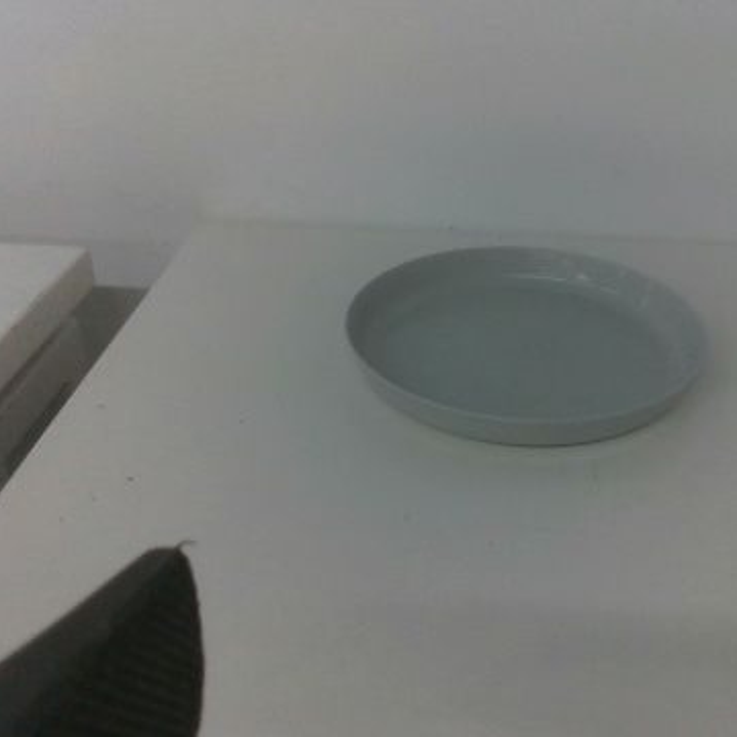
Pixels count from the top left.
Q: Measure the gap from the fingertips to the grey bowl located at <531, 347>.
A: 14.5 in
